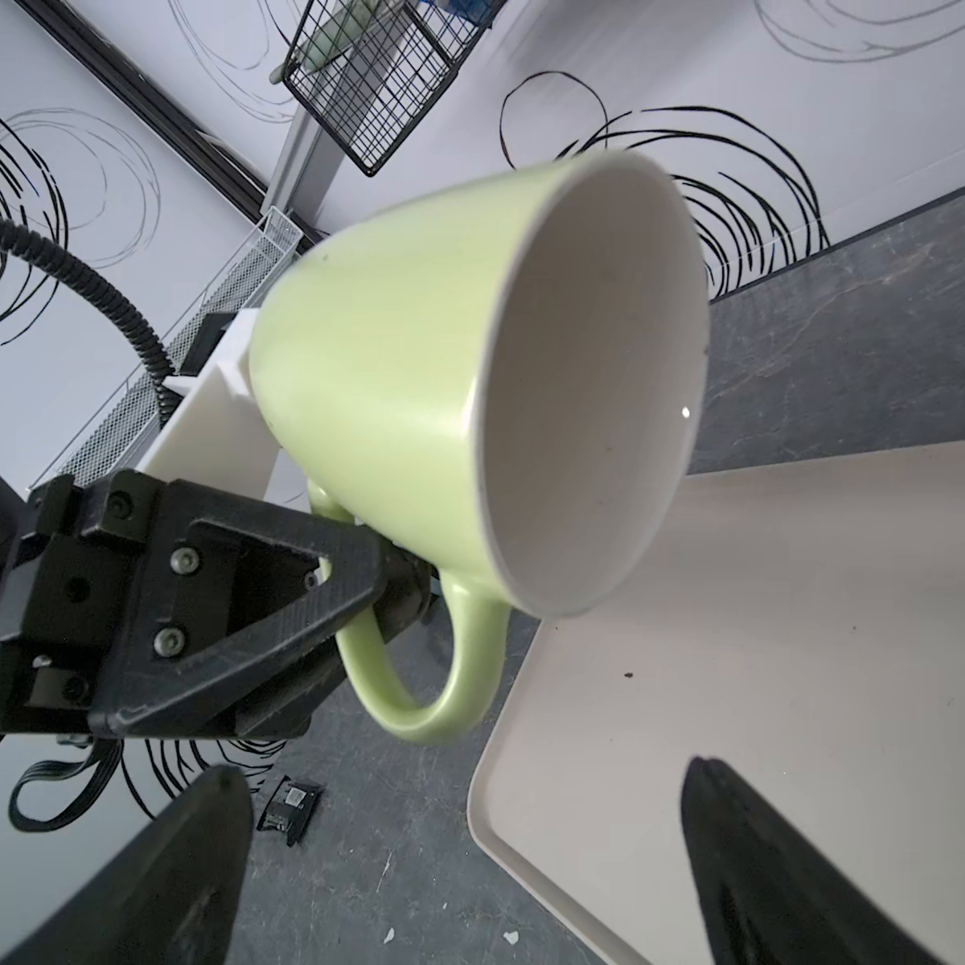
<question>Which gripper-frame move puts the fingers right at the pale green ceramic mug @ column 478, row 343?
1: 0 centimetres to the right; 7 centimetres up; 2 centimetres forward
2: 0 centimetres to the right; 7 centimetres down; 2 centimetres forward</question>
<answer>1</answer>
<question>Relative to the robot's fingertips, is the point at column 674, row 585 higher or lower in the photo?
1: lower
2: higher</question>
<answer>2</answer>
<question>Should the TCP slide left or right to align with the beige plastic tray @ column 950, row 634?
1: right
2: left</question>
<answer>1</answer>
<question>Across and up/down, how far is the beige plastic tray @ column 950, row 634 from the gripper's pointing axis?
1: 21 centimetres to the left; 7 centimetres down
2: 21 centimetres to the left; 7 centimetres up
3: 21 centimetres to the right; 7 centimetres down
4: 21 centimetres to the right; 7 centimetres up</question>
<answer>3</answer>
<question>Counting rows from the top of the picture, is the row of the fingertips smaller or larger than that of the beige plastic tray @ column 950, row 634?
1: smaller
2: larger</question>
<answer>2</answer>
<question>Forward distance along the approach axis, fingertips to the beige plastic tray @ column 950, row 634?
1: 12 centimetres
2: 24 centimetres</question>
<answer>1</answer>
